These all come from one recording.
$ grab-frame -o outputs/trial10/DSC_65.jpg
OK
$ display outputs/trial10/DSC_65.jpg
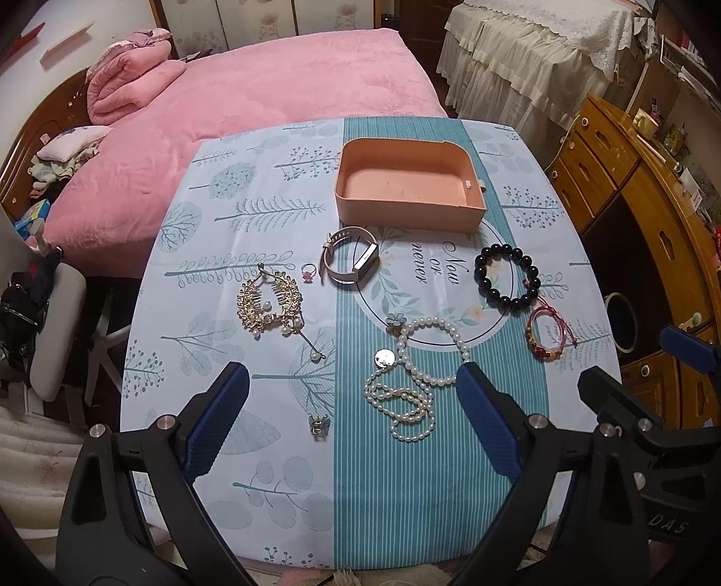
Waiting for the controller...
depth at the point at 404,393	0.247 metres
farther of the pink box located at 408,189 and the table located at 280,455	The pink box
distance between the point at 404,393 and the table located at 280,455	0.136 metres
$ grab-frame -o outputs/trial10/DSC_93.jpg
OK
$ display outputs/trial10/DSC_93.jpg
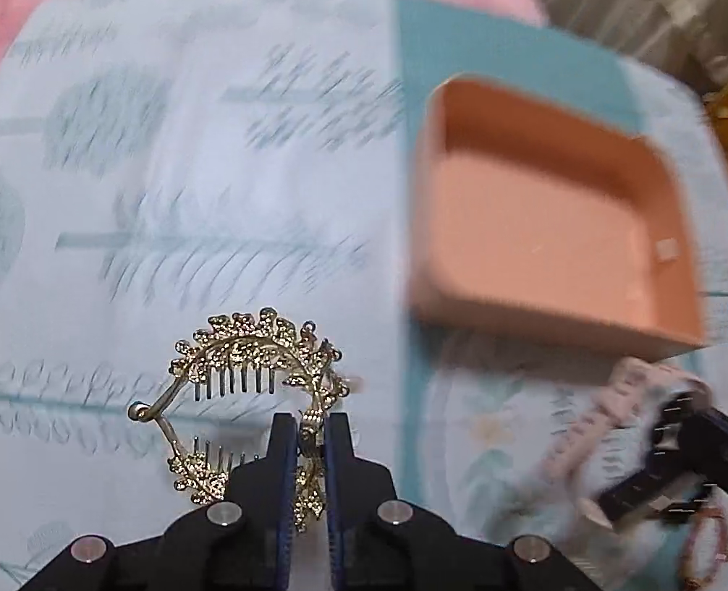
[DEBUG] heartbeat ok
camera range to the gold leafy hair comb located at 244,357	0.146 metres
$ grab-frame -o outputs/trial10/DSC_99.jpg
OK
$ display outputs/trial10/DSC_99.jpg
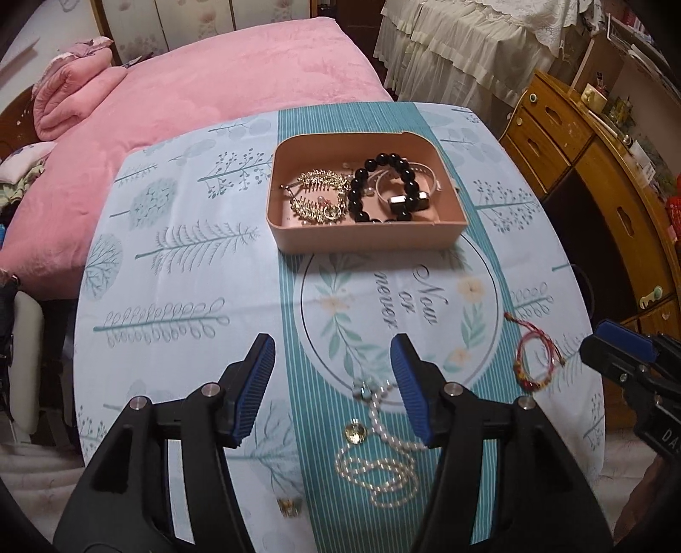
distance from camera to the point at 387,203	0.260 metres
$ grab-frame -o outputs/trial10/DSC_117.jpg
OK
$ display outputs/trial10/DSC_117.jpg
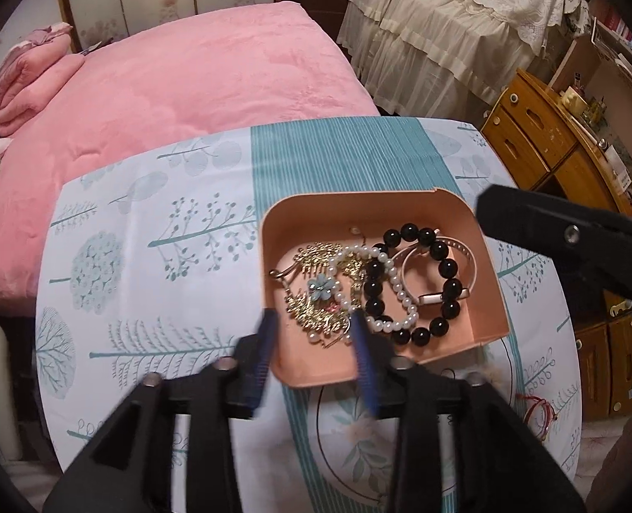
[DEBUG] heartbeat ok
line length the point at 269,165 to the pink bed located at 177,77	0.642 metres
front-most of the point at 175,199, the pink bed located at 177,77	The point at 175,199
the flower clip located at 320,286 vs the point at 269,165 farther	The point at 269,165
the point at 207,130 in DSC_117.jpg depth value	0.439 metres
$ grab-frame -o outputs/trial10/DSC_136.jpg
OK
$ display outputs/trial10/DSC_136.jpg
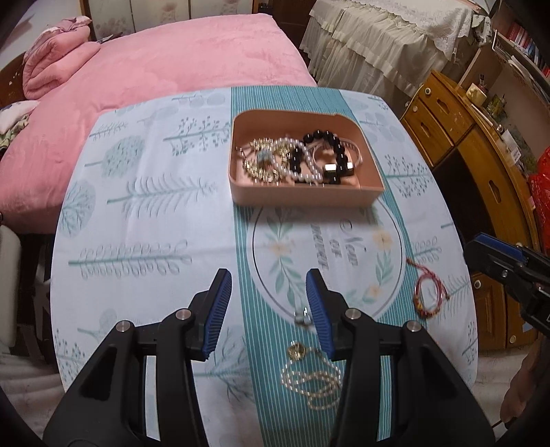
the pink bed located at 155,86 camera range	0.558 metres
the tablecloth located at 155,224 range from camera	0.227 metres
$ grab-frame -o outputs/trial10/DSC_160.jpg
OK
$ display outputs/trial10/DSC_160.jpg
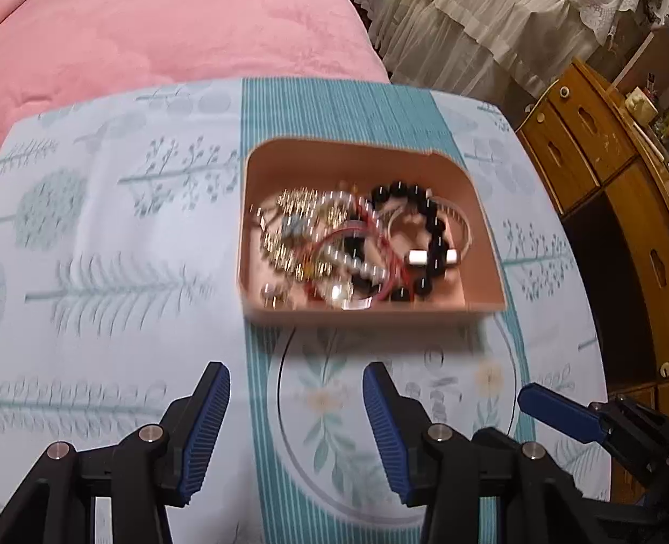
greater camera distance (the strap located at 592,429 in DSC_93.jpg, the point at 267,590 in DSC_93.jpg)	The strap located at 592,429 in DSC_93.jpg
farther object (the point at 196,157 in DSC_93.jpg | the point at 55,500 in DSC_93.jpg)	The point at 196,157 in DSC_93.jpg
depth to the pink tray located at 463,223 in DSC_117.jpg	0.199 metres
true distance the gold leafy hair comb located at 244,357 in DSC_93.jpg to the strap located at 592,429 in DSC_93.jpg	0.118 metres
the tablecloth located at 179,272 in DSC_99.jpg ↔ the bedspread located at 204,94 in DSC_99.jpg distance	0.760 metres
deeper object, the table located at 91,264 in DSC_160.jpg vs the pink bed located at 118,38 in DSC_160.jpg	The pink bed
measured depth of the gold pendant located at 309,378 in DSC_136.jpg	0.167 metres
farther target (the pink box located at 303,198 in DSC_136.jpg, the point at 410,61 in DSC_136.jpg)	The point at 410,61 in DSC_136.jpg
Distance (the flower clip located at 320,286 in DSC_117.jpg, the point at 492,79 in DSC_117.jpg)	1.085 metres
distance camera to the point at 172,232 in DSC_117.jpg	0.210 metres
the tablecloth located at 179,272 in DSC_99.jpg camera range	0.241 metres
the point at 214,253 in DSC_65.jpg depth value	0.334 metres
